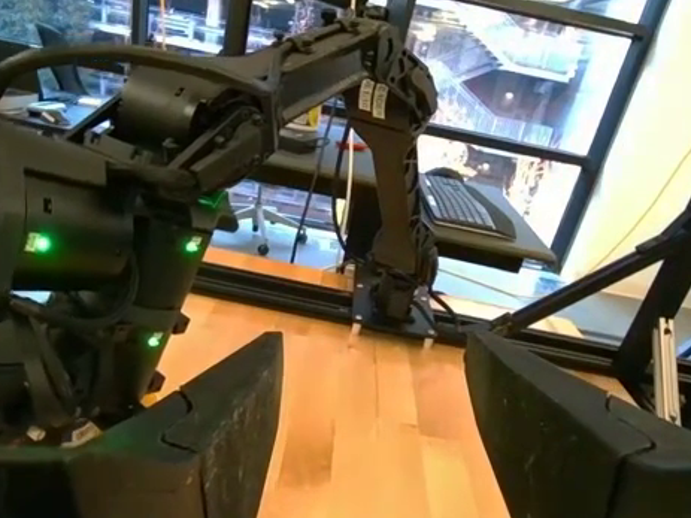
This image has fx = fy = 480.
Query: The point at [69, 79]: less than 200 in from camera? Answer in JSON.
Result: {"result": true}
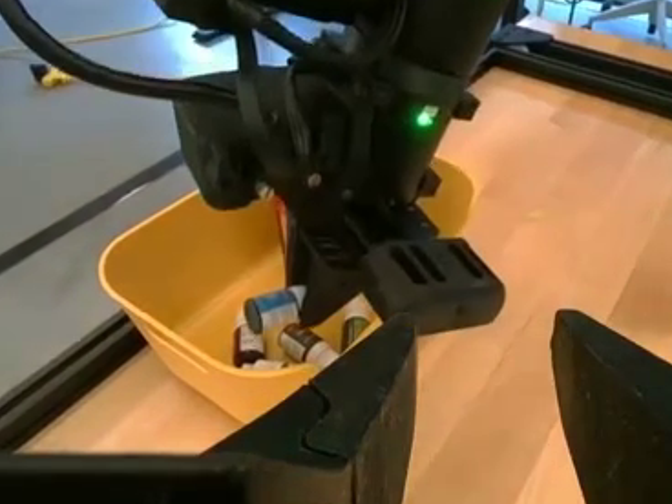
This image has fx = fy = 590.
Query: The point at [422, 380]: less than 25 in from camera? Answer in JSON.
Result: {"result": true}
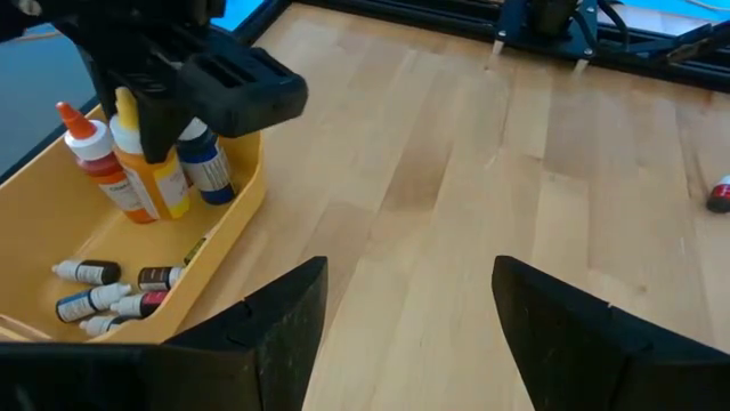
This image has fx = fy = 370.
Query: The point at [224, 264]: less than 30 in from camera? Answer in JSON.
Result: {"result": true}
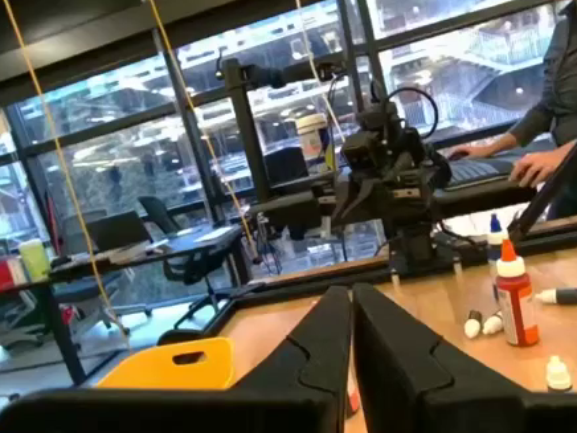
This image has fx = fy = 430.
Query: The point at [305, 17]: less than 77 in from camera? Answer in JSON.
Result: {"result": false}
